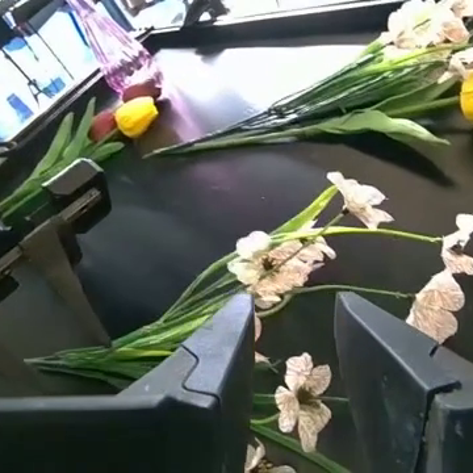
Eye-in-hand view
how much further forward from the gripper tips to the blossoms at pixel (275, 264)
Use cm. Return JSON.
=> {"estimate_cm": 10.2}
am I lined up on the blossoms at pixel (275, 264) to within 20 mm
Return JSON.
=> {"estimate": false}
